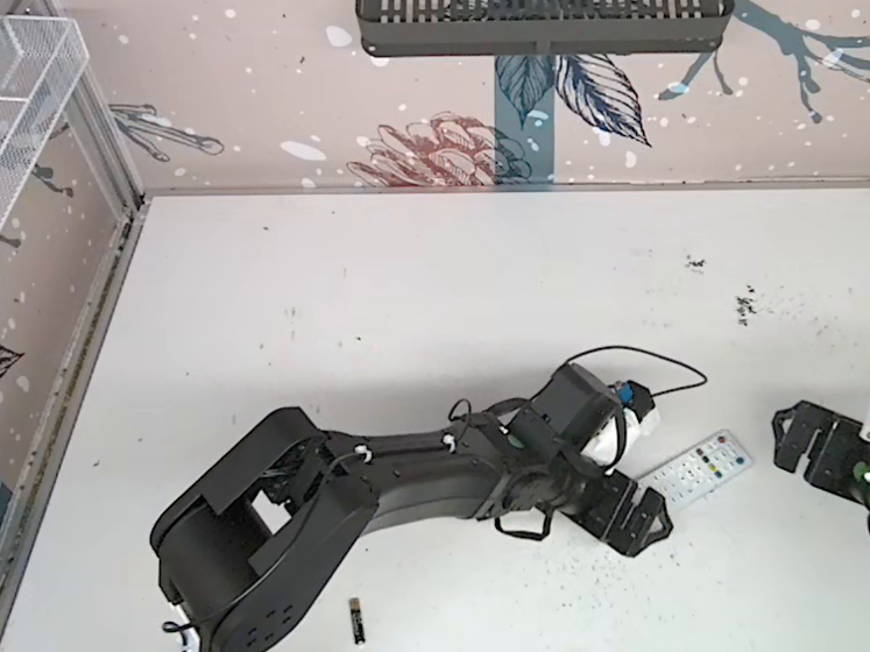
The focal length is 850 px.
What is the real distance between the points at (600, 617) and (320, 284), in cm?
55.6
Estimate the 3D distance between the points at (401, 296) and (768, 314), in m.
0.479
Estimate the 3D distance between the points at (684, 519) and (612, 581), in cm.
10.6
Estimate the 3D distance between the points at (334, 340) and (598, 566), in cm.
43.1
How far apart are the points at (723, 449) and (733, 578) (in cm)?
13.8
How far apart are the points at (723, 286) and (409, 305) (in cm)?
42.0
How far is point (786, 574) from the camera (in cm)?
90.0
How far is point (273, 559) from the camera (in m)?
0.488
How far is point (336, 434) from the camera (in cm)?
55.7
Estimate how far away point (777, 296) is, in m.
1.118
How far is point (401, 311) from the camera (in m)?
1.113
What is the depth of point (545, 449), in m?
0.730
